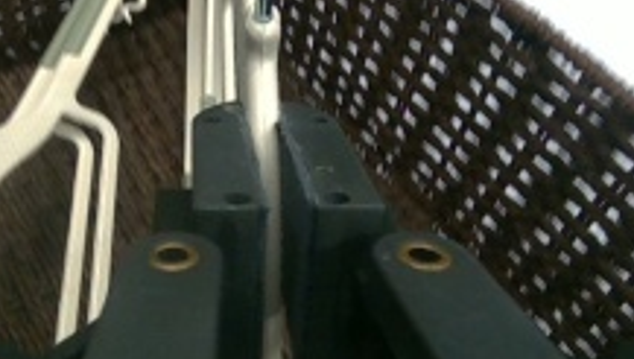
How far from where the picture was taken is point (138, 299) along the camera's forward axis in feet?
0.21

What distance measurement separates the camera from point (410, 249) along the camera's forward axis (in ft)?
0.25

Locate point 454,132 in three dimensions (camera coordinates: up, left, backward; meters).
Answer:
(0.019, -0.053, -0.264)

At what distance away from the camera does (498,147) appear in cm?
25.1

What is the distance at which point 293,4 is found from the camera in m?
0.30

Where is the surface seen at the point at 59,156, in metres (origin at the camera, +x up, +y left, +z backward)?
(0.010, 0.117, -0.275)

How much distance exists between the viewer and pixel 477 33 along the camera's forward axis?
232mm

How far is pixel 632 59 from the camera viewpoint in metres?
0.40

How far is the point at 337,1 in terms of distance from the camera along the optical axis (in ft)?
0.92

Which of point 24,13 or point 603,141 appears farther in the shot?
point 24,13

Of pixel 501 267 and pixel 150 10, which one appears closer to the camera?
pixel 501 267

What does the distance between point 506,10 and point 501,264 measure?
0.11 meters

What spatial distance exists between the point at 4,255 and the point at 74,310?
0.04m

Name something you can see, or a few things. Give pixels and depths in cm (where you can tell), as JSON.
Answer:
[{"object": "cream hanger", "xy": [249, 24]}, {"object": "woven basket", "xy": [492, 141], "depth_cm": 25.0}]

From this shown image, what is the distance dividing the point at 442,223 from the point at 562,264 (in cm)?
5.4

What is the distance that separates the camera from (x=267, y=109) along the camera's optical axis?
11.0 cm

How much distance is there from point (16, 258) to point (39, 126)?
0.06 metres

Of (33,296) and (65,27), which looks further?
(65,27)
